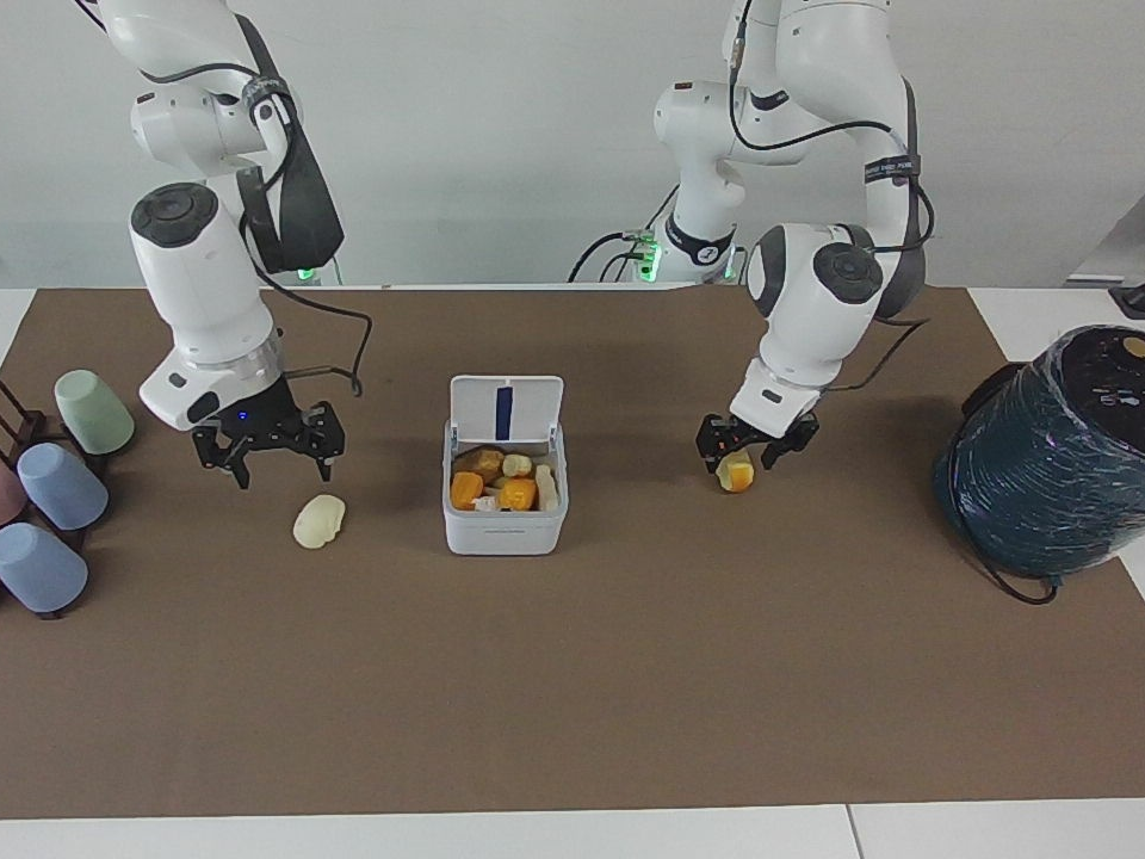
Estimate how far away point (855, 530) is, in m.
0.983
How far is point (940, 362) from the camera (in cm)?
116.6
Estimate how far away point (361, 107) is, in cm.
164.8
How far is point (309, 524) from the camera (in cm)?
94.4
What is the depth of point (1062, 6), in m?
1.531
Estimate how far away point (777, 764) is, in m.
0.810
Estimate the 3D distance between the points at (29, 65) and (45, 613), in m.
1.260
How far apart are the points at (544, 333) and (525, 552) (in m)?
0.398
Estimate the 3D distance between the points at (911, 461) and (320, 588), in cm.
84.5
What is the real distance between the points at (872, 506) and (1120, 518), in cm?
25.9
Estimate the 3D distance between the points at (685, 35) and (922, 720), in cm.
136.4
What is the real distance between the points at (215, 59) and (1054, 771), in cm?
116.4
